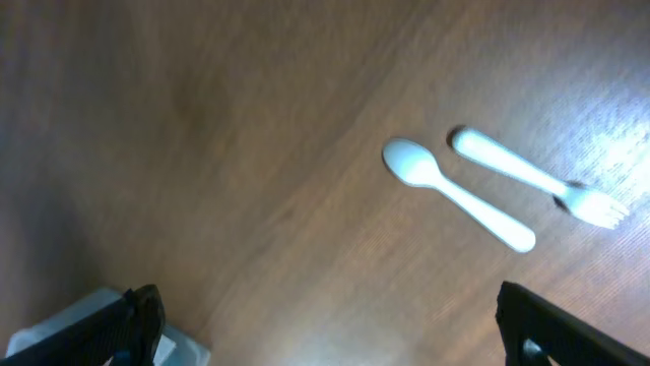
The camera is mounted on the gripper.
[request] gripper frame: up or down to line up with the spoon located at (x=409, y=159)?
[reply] down
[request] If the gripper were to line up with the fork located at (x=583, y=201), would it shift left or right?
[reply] right
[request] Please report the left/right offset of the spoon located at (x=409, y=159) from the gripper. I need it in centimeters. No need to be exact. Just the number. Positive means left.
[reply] -7
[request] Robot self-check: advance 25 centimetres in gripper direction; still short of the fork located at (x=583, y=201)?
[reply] No
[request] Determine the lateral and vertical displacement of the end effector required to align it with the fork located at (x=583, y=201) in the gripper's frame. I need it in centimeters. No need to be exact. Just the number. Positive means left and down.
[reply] (-22, 6)
